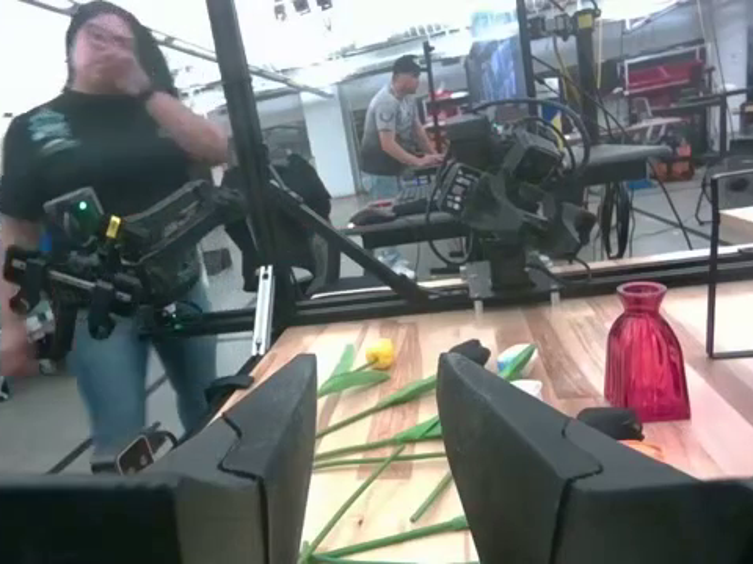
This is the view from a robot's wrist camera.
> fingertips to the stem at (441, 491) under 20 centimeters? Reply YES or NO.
NO
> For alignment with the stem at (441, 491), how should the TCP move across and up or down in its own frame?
right by 7.5 centimeters, down by 23.1 centimeters
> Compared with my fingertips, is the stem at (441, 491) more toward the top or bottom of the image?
bottom
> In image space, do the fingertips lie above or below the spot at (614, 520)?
above
